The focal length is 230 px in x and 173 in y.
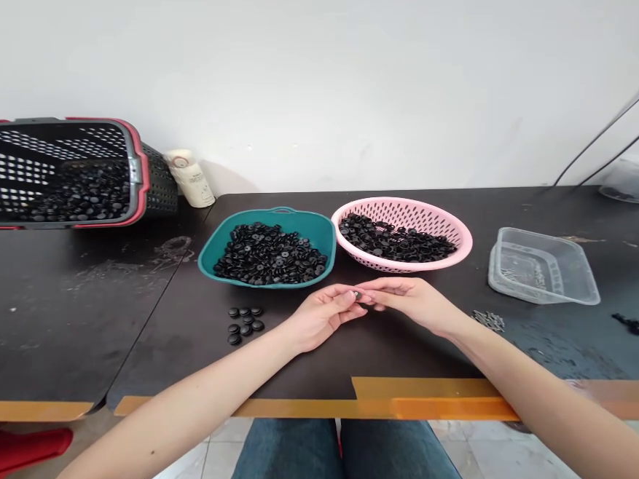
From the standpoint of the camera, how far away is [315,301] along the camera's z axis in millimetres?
325

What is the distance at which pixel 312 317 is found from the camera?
11.69 inches

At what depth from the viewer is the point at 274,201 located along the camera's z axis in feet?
2.162

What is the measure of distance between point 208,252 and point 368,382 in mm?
325

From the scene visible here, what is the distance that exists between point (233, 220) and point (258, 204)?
0.802ft

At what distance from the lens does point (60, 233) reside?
49.1 cm

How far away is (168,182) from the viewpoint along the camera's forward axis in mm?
504

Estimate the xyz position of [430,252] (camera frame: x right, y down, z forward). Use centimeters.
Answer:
(19.3, 2.9, 42.8)

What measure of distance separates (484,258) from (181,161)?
0.666 metres

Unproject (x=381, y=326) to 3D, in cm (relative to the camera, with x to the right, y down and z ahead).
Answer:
(10.3, 19.5, 41.0)

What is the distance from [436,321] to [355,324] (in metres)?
0.150

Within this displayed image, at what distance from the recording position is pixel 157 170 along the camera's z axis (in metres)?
0.453

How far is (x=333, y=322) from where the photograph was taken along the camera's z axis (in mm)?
340

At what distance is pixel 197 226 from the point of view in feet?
1.745

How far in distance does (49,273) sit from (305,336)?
53.2cm

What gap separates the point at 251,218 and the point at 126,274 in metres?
0.280

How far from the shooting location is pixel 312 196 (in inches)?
26.52

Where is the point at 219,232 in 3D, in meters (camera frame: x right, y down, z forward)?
(-0.181, -0.017, 0.397)
